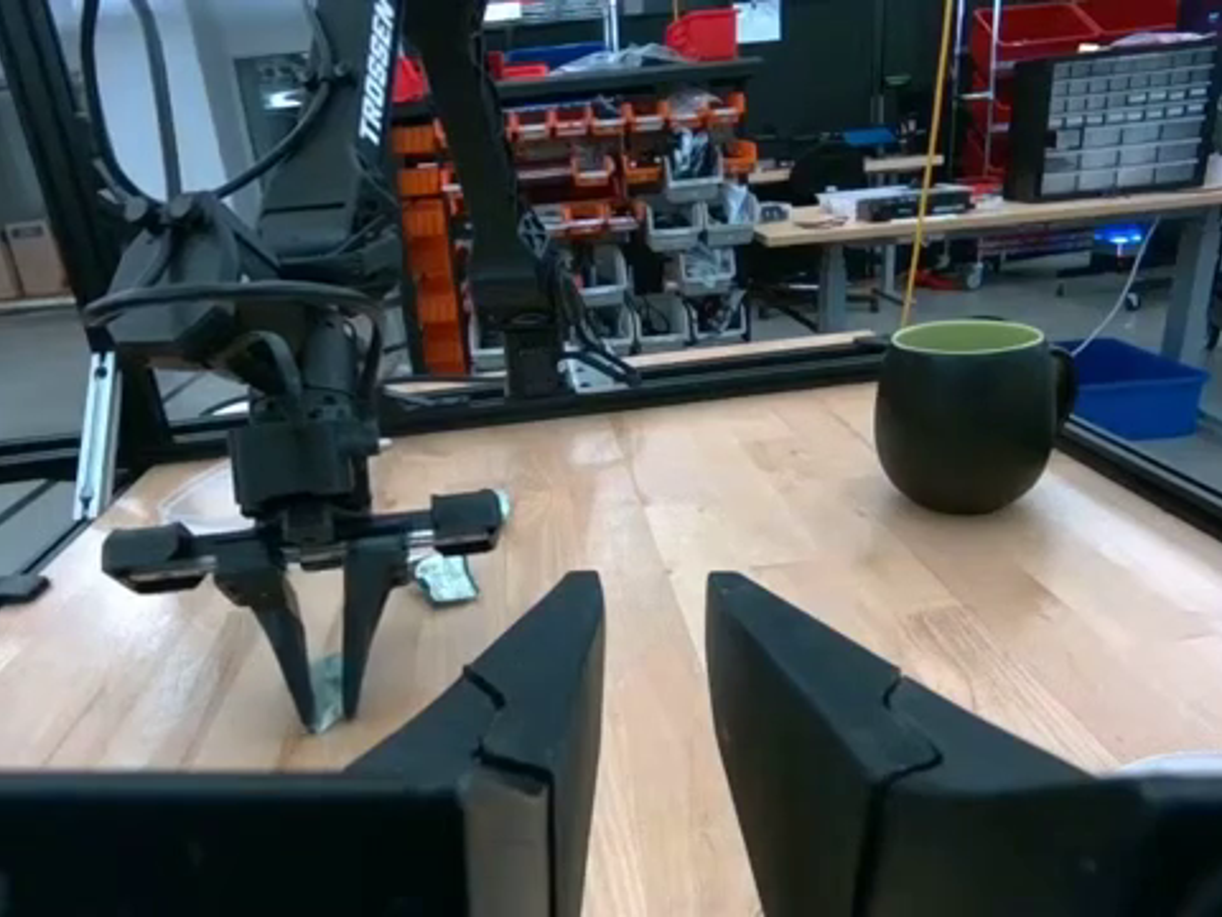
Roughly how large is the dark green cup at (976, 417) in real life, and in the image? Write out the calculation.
Physical span ≈ 12.0 cm
Opposite edges: (976, 322), (976, 513)
Apparent span = 513 − 322 = 191 px
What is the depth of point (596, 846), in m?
0.30
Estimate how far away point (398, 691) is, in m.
0.40
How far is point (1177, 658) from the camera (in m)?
0.36
